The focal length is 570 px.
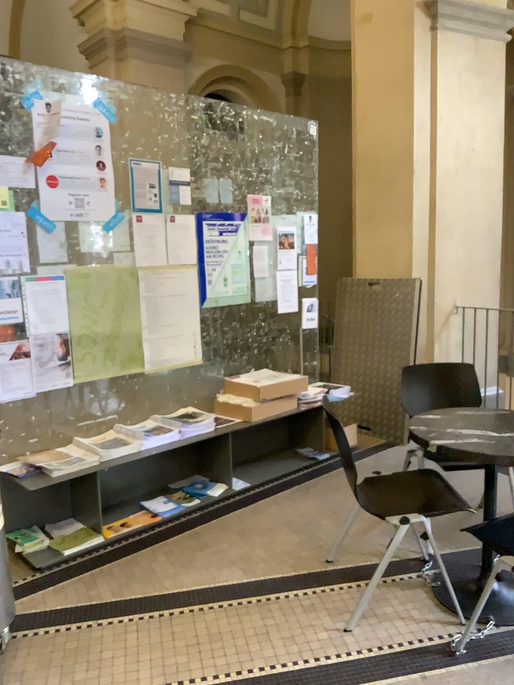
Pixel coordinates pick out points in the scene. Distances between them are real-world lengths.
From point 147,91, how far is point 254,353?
1.79 meters

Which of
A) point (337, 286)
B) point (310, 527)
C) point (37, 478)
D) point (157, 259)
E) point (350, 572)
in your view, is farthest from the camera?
point (337, 286)

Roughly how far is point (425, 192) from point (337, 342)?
138 centimetres

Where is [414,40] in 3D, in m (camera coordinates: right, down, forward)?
(1.13, -2.16, 4.12)

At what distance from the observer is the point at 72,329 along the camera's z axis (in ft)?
9.98

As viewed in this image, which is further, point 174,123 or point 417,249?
point 417,249

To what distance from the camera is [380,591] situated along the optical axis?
94.7 inches

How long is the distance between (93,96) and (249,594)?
2572 millimetres

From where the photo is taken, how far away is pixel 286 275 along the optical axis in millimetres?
4152

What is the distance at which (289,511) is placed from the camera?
3.21m

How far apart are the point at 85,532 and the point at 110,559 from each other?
26 cm

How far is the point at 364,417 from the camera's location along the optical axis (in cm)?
446

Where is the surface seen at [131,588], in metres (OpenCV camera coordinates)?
(-0.55, 1.08, 2.48)

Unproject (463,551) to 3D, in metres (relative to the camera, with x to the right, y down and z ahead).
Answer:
(0.90, 0.93, 2.52)

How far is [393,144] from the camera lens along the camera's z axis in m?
4.30

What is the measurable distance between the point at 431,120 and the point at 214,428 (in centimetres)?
280

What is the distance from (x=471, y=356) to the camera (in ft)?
15.3

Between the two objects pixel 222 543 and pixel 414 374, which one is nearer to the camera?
pixel 222 543

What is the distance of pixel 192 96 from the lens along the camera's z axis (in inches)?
138

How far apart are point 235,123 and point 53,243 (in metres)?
1.49

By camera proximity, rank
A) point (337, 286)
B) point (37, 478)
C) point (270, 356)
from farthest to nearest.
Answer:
point (337, 286) > point (270, 356) > point (37, 478)

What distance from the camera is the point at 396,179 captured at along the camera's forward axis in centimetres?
433

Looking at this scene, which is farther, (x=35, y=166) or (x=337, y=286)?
(x=337, y=286)
